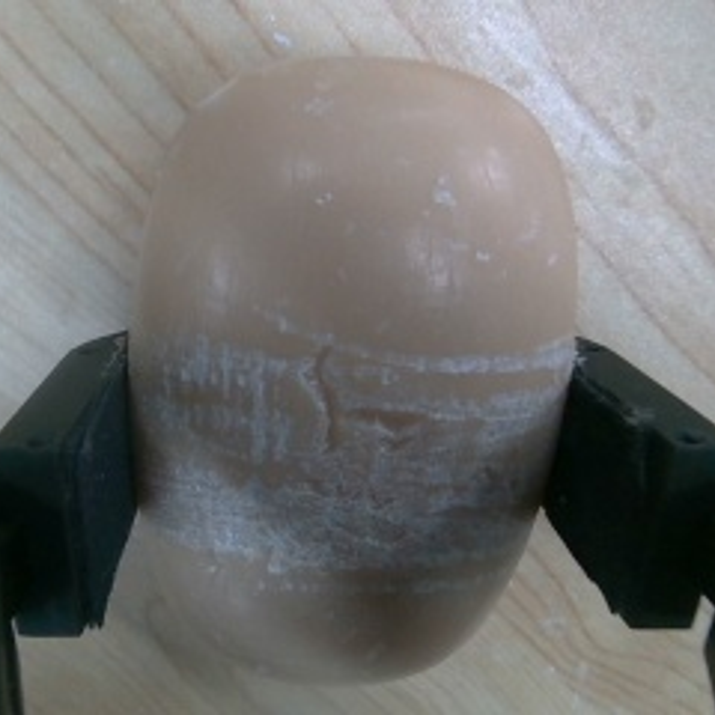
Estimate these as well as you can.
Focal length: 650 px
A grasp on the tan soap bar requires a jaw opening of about 4.8 cm.
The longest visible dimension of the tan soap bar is 7.3 cm.
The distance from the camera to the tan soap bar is 6.0 cm.
